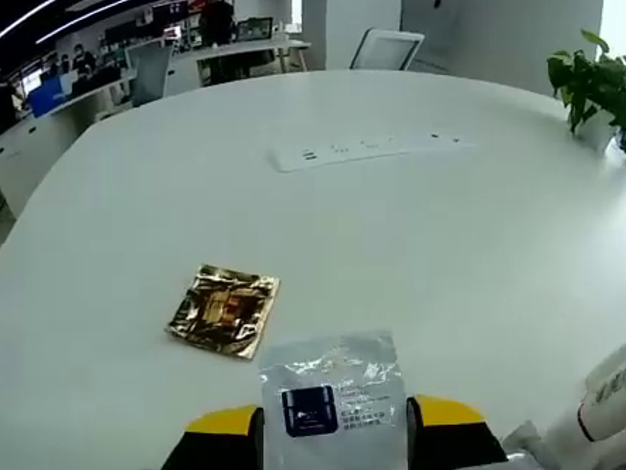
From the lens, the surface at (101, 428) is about 0.122 m away.
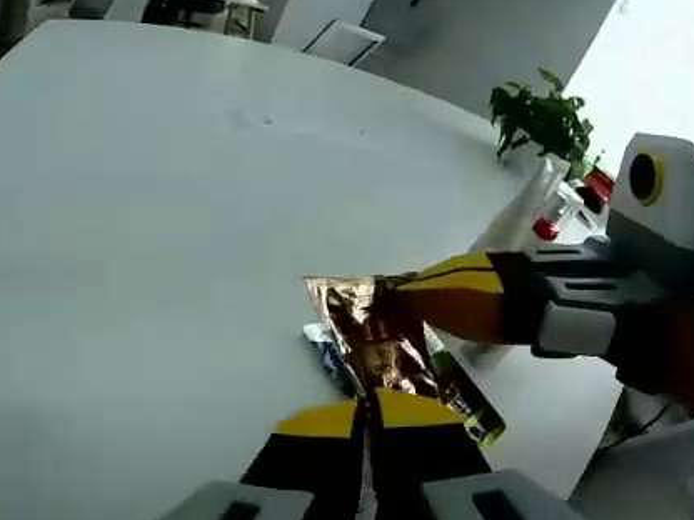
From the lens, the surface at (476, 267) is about 0.156 m away.
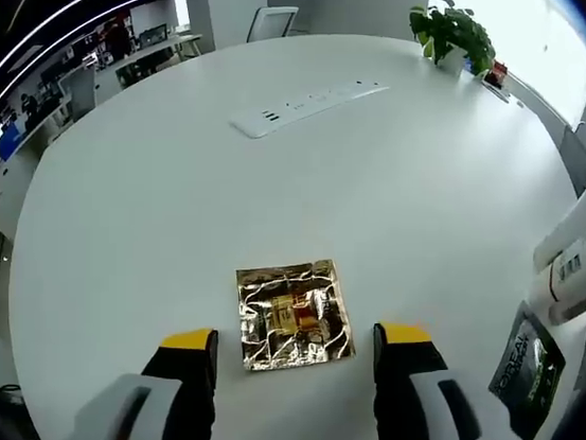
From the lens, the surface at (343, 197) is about 0.179 m away.
